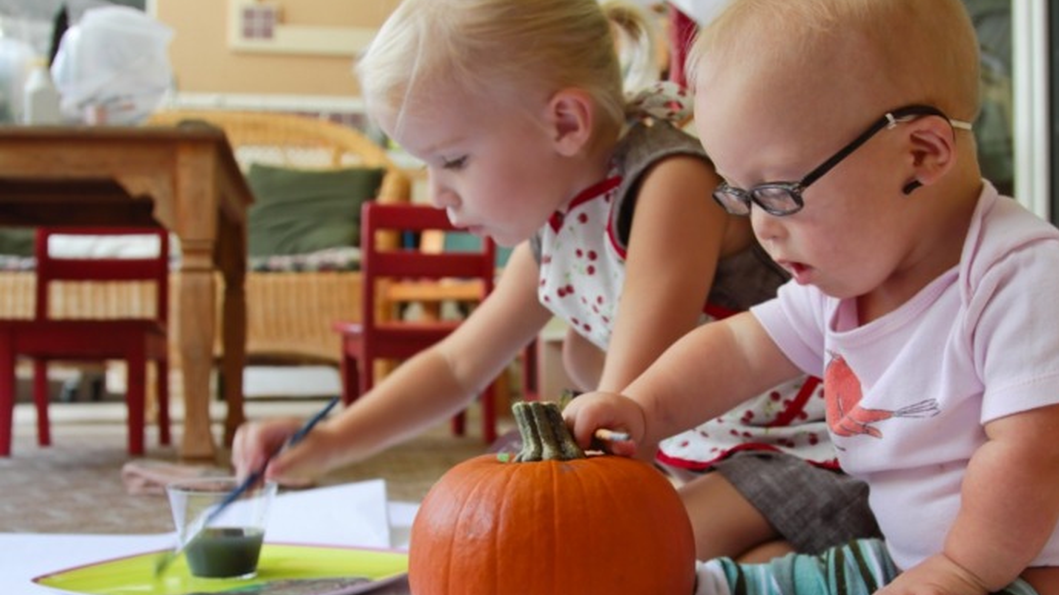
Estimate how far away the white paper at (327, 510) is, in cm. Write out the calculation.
Edges: (265, 526), (388, 515)
Real span ≈ 14.7 cm
Span in the image = sqrt((388 - 265)^2 + (526 - 515)^2) = 123 px
Focal length ≈ 1150 px
Depth = focal length * real span / span in the image = 1150 * 14.7 / 123 = 137.4 cm
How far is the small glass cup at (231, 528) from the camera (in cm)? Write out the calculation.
Edges: (166, 493), (276, 493)
Real span ≈ 9.3 cm
Span in the image = 276 - 166 = 110 px
Depth = focal length * real span / span in the image = 1150 * 9.3 / 110 = 97.2 cm
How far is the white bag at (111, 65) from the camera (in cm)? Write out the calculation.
Edges: (51, 70), (171, 70)
Real span ≈ 26.3 cm
Span in the image = 171 - 51 = 120 px
Depth = focal length * real span / span in the image = 1150 * 26.3 / 120 = 252.0 cm
